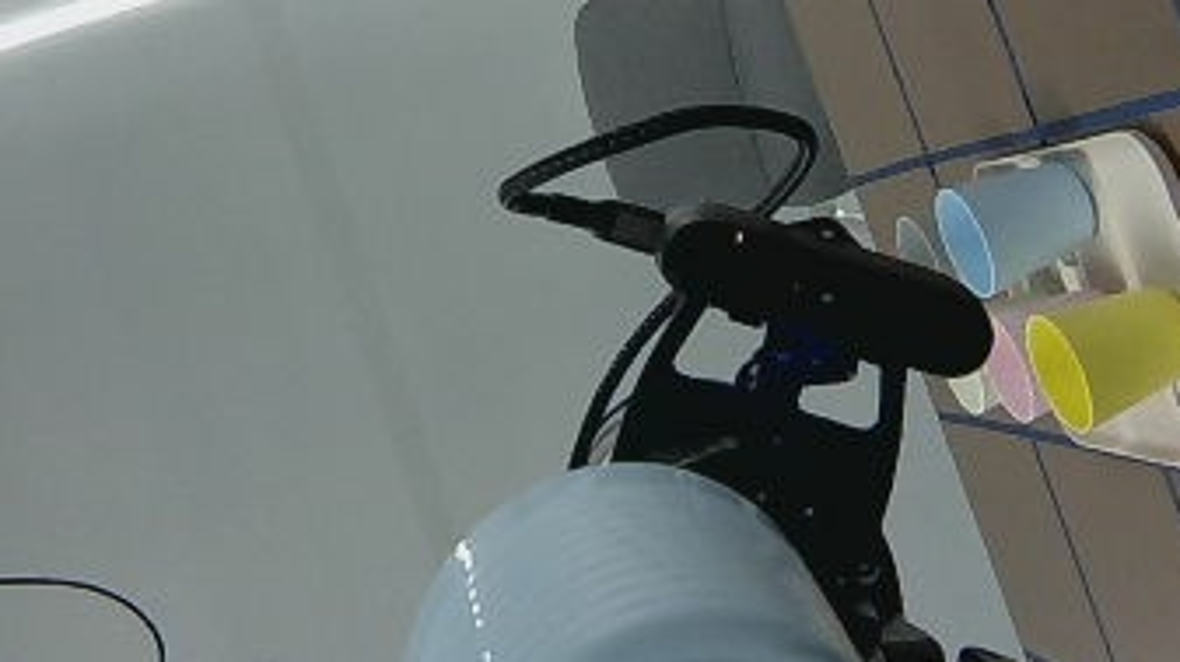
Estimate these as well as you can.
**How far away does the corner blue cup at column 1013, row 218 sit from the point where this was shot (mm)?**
1043 mm.

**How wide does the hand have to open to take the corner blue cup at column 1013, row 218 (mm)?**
69 mm.

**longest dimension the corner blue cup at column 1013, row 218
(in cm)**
10.6 cm.

